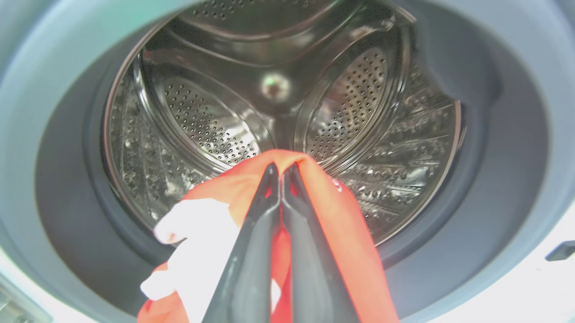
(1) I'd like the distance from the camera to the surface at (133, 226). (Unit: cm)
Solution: Maybe 20.0 centimetres.
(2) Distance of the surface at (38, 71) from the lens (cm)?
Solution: The camera is 7.7 centimetres from the surface at (38, 71).
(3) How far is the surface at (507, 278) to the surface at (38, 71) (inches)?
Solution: 12.7 inches
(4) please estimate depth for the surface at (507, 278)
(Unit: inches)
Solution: Its depth is about 6.9 inches.
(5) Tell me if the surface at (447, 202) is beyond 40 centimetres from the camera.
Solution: no
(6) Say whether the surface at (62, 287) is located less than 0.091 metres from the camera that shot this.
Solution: no
